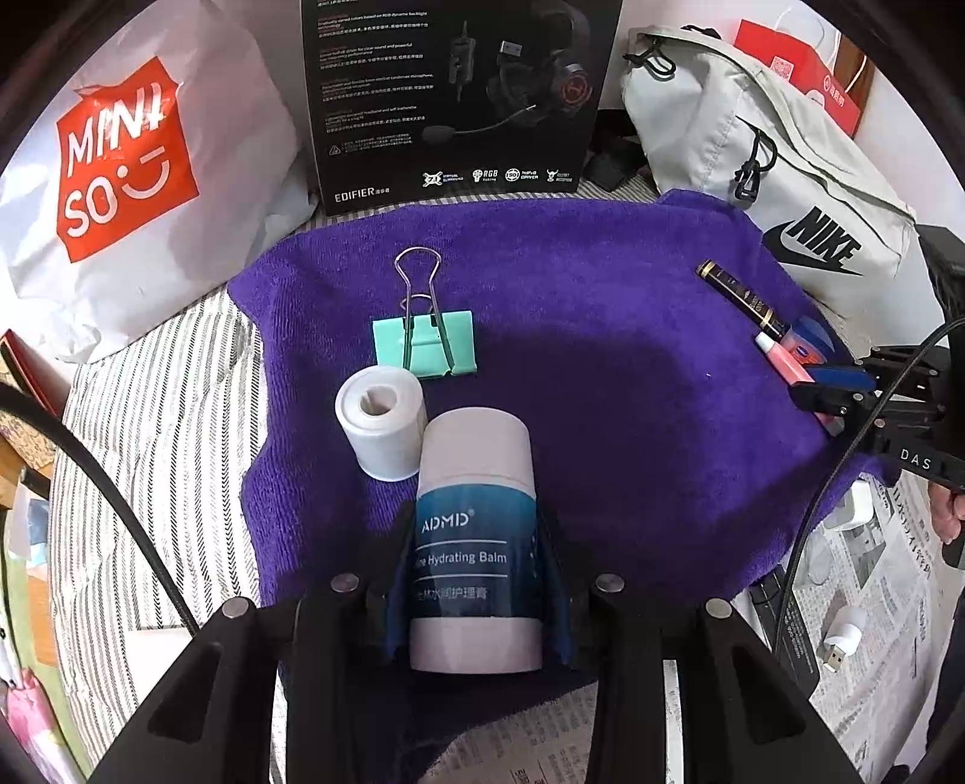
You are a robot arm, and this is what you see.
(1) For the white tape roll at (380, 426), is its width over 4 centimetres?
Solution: no
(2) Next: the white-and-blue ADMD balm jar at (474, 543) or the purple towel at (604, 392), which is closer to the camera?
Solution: It looks like the white-and-blue ADMD balm jar is nearer.
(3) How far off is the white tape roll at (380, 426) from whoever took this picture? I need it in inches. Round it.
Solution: 4 inches from the camera.
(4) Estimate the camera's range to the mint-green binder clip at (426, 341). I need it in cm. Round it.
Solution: Around 15 centimetres.
